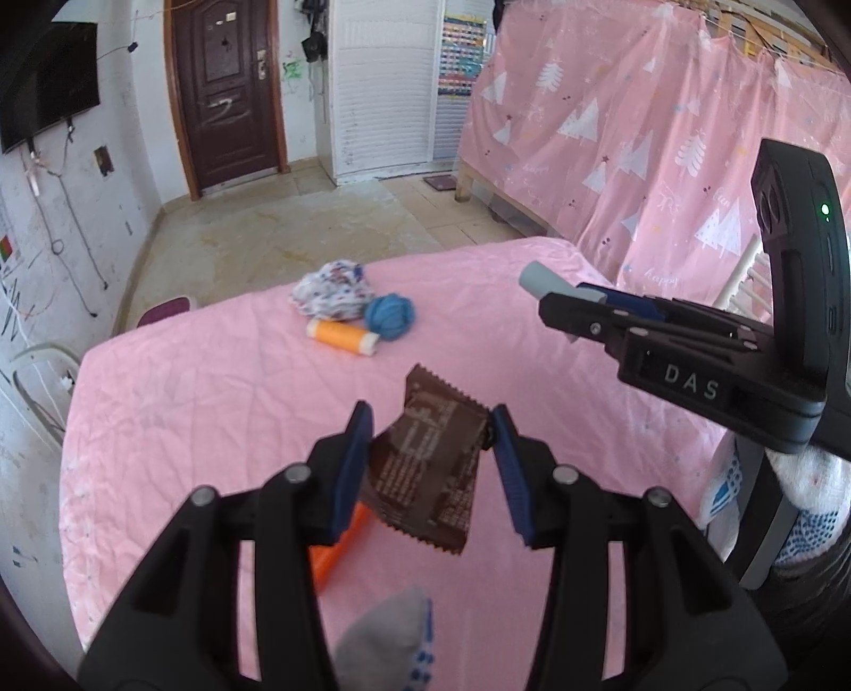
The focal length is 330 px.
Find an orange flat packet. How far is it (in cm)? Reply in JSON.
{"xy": [332, 557], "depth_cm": 14.0}
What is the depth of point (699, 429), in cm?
19.1
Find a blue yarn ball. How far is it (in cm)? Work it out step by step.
Location: (390, 315)
Edge pixels: (368, 304), (411, 327)
Size in the image = sqrt((411 - 368)^2 + (327 - 304)^2) = 49 px
Physical size ≈ 3.7 cm
Depth = focal length * physical size / size in the image = 330 * 3.7 / 49 = 24.9 cm
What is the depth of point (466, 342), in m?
0.25
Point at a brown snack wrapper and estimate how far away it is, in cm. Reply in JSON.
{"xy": [431, 468], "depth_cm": 10.3}
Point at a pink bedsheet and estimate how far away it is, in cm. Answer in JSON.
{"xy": [214, 403], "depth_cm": 19.5}
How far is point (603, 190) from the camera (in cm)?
112.8
